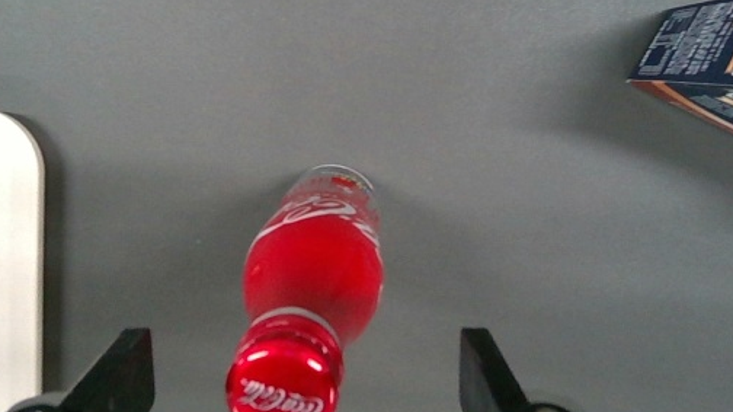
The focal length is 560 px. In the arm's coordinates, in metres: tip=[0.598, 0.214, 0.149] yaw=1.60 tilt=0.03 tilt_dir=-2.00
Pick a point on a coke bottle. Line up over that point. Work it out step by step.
Coke bottle: at (307, 302)
Spot straight below the gripper: (300, 341)
Offset right in the image ≈ 0.001 m
Offset up in the image ≈ 0.009 m
Image right, in the arm's axes = (cos(yaw), sin(yaw)) = (cos(1.60), sin(1.60)) = (-0.029, 1.000)
Image up, in the arm's axes = (-sin(yaw), cos(yaw)) = (-1.000, -0.029)
Move = offset right · image right + offset up · image up = 0.001 · (-0.029, 1.000) + 0.009 · (-1.000, -0.029) = (-0.009, 0.001) m
New position = tip + move = (0.598, 0.214) + (-0.009, 0.001) = (0.589, 0.215) m
Distance to move = √((-0.009)² + 0.001²) = 0.009 m
Already lined up (within 0.02 m)? 0.009 < 0.02, so yes
